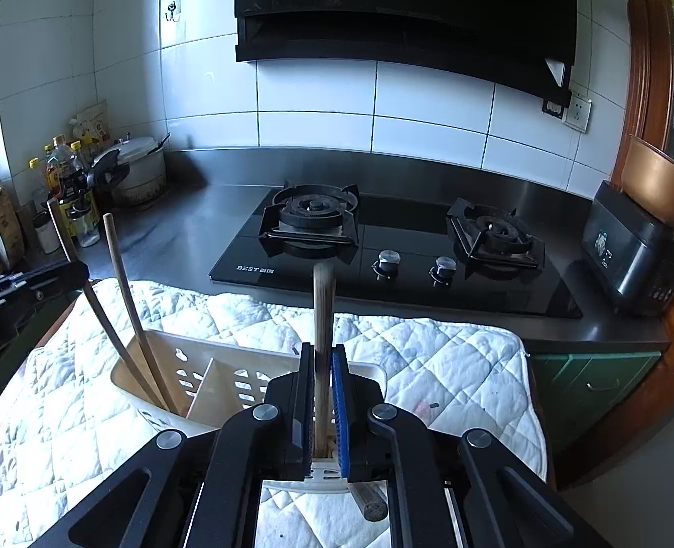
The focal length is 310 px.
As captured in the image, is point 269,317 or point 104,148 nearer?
point 269,317

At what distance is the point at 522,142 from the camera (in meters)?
0.729

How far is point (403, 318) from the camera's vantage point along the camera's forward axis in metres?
0.477

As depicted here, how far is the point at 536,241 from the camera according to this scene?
59.4 centimetres

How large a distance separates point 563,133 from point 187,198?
1.156 metres

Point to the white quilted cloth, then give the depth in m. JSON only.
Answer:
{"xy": [445, 366], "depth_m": 0.371}

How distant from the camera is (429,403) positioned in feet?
1.076

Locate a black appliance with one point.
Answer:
(631, 255)

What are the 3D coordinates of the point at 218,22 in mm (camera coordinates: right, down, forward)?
(-322, -716, 612)

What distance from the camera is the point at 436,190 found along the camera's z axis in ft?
2.739

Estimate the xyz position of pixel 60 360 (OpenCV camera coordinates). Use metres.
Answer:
(-0.404, 0.128, 0.305)

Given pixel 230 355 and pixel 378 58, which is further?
pixel 378 58

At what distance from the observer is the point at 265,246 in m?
0.613

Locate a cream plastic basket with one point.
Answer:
(199,381)

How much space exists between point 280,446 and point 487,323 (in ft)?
1.592

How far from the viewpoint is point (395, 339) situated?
406mm

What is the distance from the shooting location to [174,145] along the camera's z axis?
85.3 centimetres

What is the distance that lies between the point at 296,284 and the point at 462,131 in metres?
0.633

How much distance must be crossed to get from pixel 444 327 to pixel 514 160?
2.125 feet

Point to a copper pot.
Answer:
(656,188)

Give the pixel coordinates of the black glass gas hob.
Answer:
(400, 255)

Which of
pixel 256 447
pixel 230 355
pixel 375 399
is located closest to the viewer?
pixel 256 447

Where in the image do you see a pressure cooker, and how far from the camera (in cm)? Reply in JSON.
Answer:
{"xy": [134, 170], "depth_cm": 69.8}
